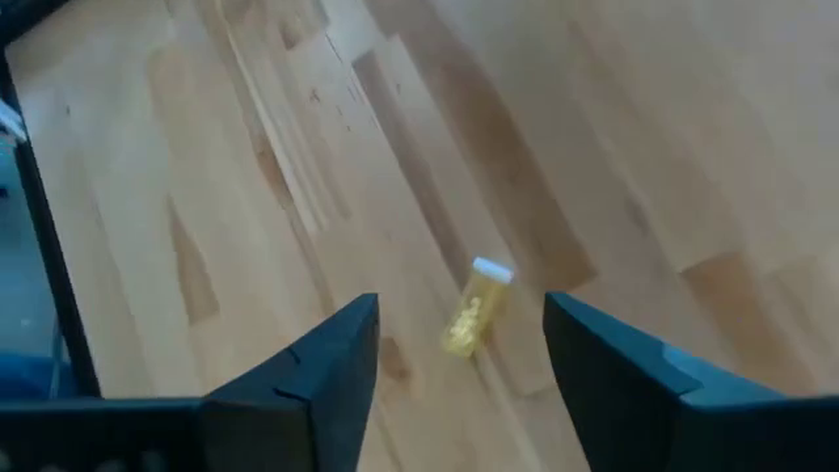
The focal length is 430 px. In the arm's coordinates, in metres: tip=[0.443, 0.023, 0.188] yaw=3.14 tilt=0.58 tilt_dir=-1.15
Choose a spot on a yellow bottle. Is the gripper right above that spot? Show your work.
Yellow bottle: at (481, 300)
Where the gripper would land: (515, 307)
Error right in the image ≈ -0.023 m
Error up in the image ≈ 0.005 m
Image right, in the arm's axes = (cos(yaw), sin(yaw)) = (cos(3.14), sin(3.14)) = (-1.000, 0.002)
Image up, in the arm's axes = (-sin(yaw), cos(yaw)) = (-0.002, -1.000)
Move = error right × image right + error up × image up = -0.023 × (-1.000, 0.002) + 0.005 × (-0.002, -1.000) = (0.023, -0.005) m
Target = tip + move = (0.443, 0.023) + (0.023, -0.005) = (0.466, 0.018) m
Distance to move = √(0.023² + (-0.005)²) = 0.024 m
Lined up (within 0.02 m)? 0.024 ≥ 0.02, so no
